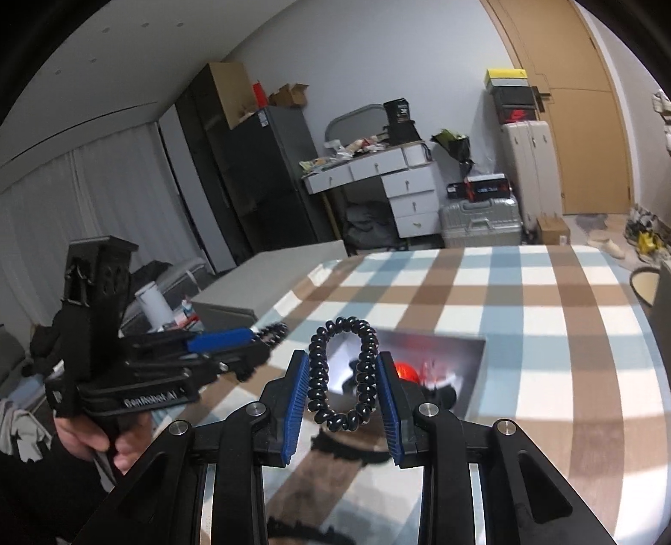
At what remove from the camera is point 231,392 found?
0.365m

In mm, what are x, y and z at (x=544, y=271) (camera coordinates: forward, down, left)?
(358, -9, -368)

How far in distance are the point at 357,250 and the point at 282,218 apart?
2.350 feet

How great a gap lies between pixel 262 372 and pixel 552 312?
449mm

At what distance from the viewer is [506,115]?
114.2cm

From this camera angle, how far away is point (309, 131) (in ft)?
7.296

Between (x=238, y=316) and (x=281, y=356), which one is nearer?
(x=281, y=356)

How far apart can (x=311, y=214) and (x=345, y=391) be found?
1977mm

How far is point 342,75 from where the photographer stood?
1.812m

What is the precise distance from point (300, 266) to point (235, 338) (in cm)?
46.8

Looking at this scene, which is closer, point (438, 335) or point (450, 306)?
point (438, 335)

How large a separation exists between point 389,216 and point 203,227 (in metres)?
2.271

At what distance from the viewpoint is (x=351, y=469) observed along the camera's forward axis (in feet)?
0.654

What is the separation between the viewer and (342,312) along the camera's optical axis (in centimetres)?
48.4

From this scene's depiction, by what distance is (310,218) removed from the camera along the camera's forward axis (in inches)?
83.46

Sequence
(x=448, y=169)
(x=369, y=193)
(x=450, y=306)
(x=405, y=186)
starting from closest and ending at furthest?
(x=450, y=306), (x=405, y=186), (x=448, y=169), (x=369, y=193)

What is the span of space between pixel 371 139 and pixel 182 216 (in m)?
2.583

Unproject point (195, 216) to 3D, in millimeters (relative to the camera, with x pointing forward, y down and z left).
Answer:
(2931, -723, 1761)

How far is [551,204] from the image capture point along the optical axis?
3.740 feet

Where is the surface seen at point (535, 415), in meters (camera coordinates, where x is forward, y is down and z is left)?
(0.169, 0.133, -0.191)

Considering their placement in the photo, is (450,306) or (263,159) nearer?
(450,306)

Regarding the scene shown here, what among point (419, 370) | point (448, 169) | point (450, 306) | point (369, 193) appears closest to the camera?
point (419, 370)

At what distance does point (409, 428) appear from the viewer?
0.068 meters
